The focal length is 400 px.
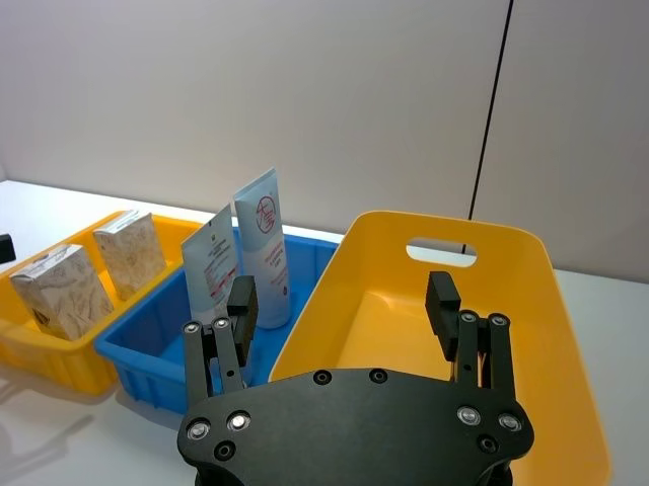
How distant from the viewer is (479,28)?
1.487 feet

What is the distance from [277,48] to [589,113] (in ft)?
1.308

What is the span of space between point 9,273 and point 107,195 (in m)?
0.379

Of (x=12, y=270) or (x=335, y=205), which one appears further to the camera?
(x=335, y=205)

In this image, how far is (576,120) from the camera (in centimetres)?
47.0

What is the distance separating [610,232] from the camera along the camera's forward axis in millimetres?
525

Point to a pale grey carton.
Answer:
(63, 293)

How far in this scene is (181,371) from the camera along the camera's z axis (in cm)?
32.1

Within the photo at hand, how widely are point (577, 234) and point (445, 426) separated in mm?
539

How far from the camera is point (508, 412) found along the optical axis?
0.360 ft

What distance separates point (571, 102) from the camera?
462mm

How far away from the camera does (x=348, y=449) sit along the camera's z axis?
0.332 ft

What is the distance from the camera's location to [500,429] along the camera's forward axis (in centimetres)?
10.4

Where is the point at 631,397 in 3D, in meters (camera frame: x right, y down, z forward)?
(0.297, 0.153, 0.385)

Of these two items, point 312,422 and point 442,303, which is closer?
point 312,422

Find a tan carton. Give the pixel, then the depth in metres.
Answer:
(131,252), 0.467 metres

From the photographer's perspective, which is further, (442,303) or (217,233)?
(217,233)

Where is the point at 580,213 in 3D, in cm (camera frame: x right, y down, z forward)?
(33.7, -3.7, 52.4)

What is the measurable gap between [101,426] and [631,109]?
0.641m
